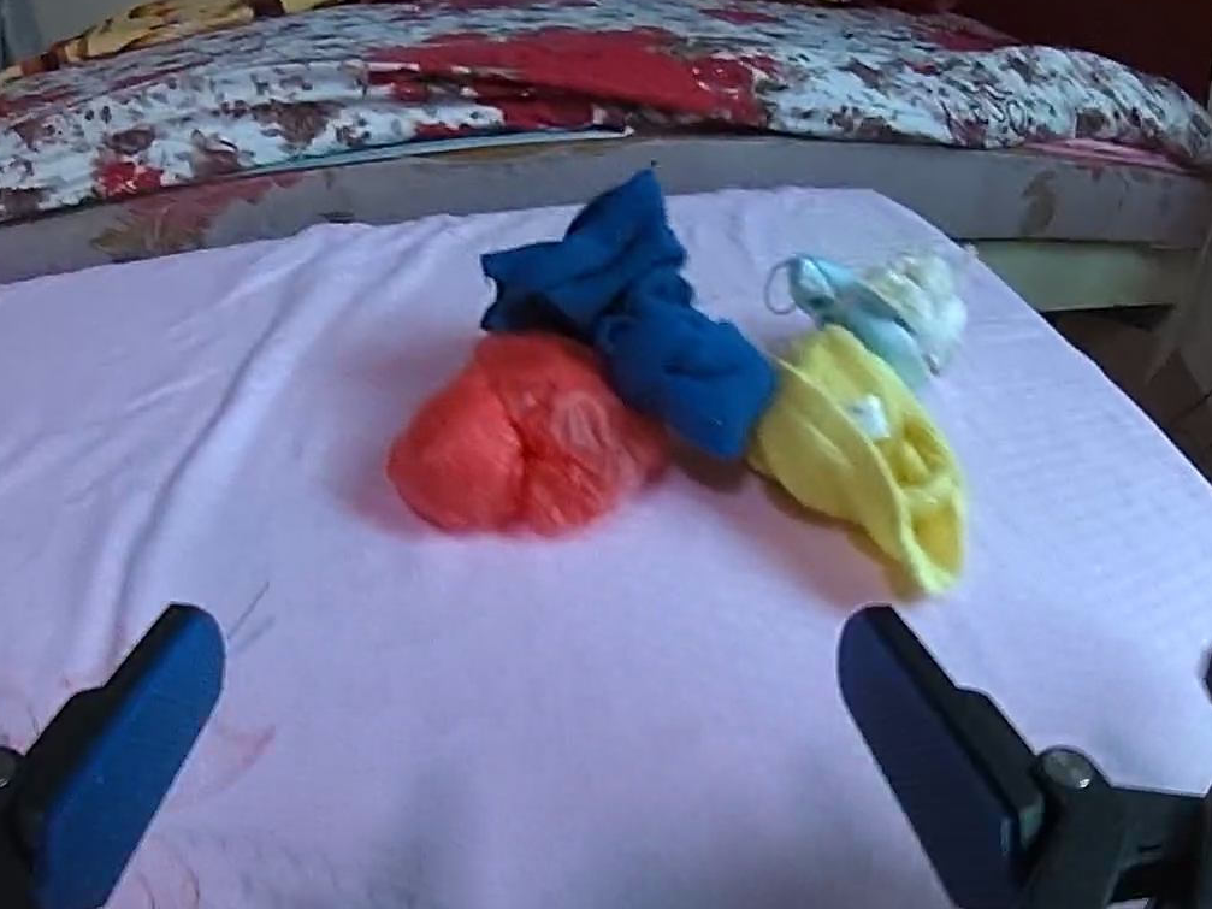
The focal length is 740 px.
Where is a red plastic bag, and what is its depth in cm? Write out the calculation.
Location: (520, 441)
Edge pixels: (436, 527), (606, 376)
Size in the image = sqrt((606 - 436)**2 + (527 - 376)**2) = 227 px
True size ~ 8.2 cm
Depth = focal length * true size / size in the image = 740 * 8.2 / 227 = 26.7 cm
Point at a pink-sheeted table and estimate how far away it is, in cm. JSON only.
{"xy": [64, 423], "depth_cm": 32.9}
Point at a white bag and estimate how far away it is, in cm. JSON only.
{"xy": [923, 289], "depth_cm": 28.6}
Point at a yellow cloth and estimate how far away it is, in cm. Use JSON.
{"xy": [878, 465], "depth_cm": 22.6}
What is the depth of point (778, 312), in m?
0.386
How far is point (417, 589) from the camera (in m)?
0.248
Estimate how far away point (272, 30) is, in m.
0.901
